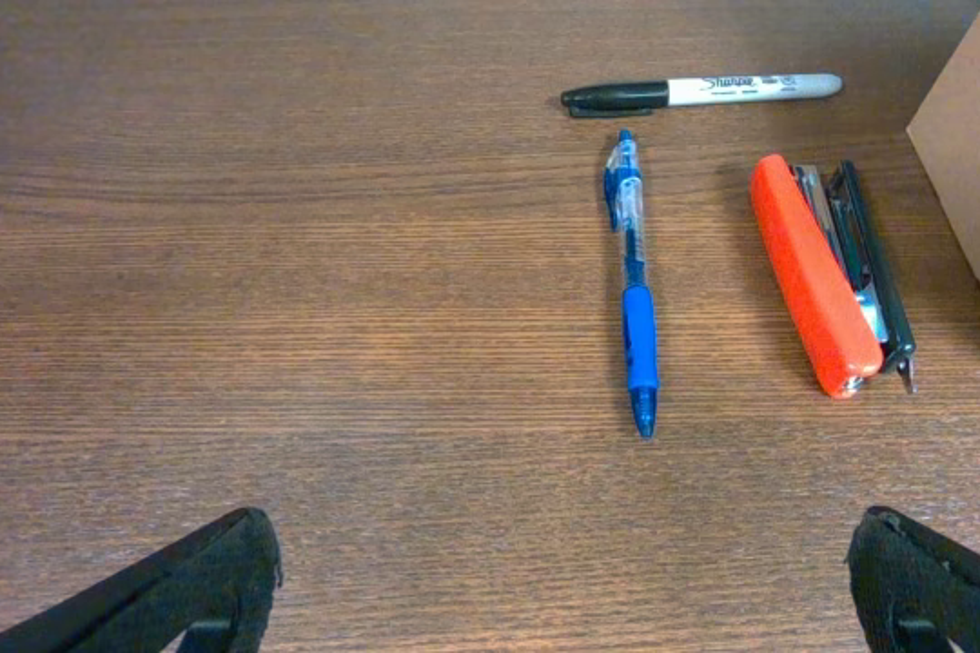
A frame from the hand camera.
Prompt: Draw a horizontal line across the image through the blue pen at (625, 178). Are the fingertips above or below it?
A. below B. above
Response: A. below

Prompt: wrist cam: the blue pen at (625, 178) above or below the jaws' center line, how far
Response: up by 1.9 cm

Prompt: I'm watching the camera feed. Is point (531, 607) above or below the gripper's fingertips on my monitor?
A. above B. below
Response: B. below

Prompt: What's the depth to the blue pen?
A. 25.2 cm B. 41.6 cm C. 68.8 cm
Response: A. 25.2 cm

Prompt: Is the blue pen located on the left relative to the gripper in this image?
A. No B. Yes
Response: A. No

